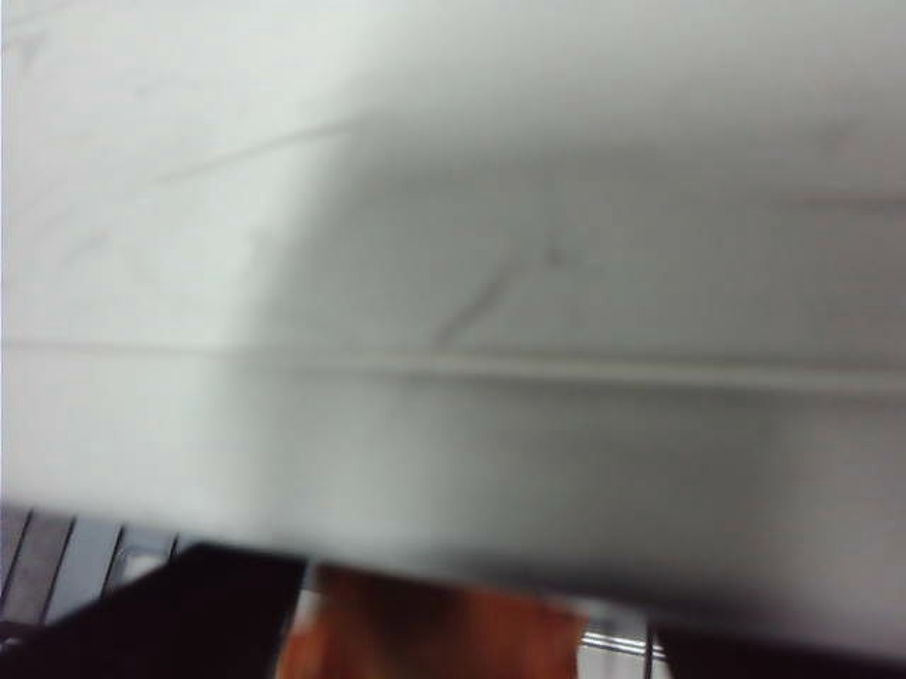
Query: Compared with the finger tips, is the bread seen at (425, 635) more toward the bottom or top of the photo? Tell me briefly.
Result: The bread seen at (425, 635) is closer to the bottom edge than the finger tips.
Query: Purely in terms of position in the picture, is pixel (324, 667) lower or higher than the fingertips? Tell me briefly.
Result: Pixel (324, 667) is lower in the picture.
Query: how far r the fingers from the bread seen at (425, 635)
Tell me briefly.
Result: My estimate: 1.5 inches.
